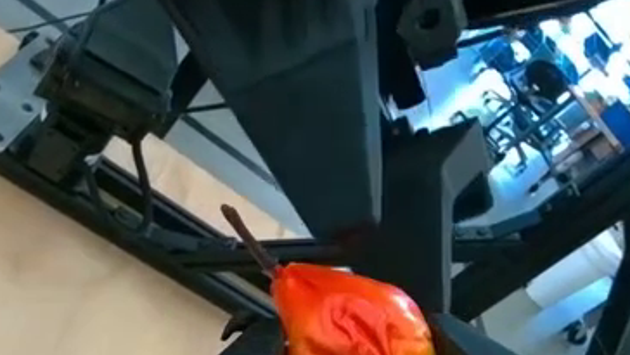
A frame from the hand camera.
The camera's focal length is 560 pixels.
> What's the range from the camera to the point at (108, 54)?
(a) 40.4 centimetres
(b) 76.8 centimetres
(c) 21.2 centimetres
a
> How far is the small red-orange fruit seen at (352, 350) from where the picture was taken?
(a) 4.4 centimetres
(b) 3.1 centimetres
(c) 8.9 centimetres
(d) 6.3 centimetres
c
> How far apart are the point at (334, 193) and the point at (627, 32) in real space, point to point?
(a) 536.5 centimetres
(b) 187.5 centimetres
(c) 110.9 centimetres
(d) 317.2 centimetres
a
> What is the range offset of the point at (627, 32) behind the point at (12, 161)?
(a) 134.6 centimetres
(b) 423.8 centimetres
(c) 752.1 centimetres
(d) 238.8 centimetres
b
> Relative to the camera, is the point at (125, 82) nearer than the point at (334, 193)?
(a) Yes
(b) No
b
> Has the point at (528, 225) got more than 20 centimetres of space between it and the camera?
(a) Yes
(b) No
a
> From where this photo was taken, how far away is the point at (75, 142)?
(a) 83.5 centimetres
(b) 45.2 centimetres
b
